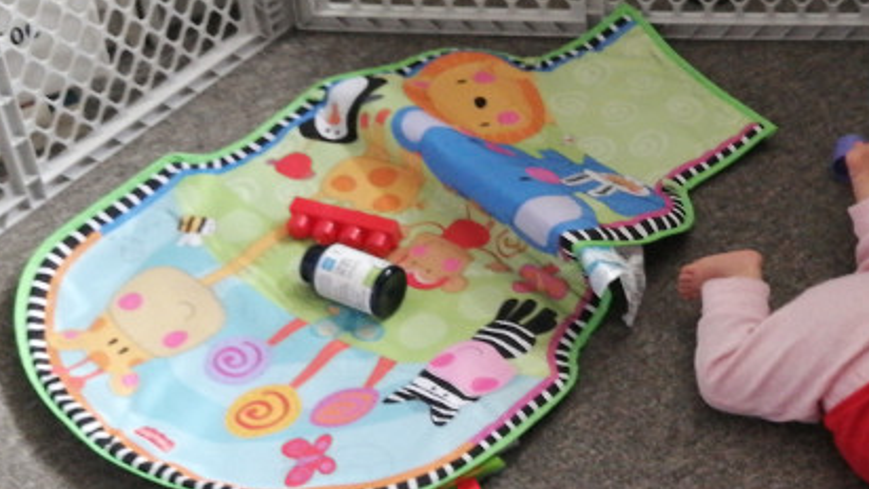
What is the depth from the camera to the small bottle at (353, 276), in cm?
176.3
